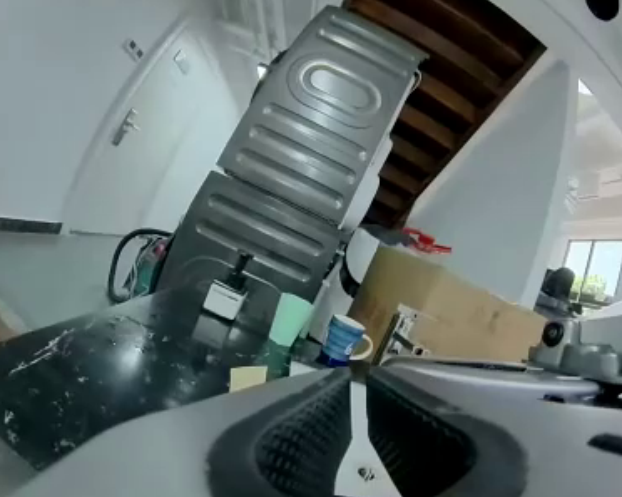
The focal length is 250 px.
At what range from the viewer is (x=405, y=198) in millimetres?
2309

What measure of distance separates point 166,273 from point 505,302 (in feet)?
3.494

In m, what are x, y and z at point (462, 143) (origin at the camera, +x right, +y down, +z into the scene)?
(1.138, -0.825, 1.625)

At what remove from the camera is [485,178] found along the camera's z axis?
138.9 cm

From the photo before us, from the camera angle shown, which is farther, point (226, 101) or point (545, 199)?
point (226, 101)

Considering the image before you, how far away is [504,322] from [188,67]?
10.110ft

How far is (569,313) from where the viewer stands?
0.843 meters

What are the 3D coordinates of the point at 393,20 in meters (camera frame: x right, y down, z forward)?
(0.460, -1.443, 1.202)

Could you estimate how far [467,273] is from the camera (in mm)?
1228

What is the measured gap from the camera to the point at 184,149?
2840 mm

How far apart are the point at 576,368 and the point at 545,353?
2.9 cm

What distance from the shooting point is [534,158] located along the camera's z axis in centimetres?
98.4

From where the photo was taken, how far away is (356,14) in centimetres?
124.4

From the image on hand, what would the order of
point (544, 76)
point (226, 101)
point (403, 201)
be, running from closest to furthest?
point (544, 76) → point (403, 201) → point (226, 101)

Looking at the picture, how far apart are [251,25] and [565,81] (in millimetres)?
2513

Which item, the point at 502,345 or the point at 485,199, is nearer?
the point at 502,345

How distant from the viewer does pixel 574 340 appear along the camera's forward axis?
0.095 meters

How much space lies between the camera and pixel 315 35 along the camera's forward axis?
802mm

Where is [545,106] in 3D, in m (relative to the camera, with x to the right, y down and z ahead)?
(1.344, -0.861, 0.970)

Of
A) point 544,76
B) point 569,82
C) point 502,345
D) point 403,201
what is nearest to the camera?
point 502,345

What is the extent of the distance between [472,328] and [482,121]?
5.322 feet

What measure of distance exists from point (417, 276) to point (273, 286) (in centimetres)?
45.2

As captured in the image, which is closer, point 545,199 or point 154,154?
point 545,199
